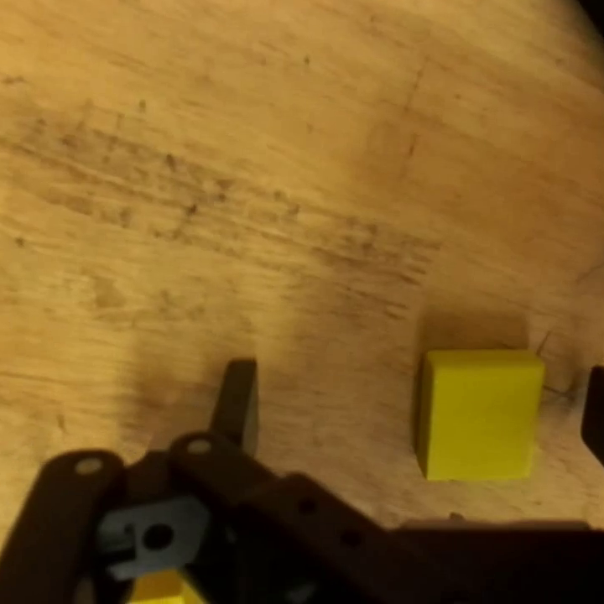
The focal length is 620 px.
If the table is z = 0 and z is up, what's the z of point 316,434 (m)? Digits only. 0.000
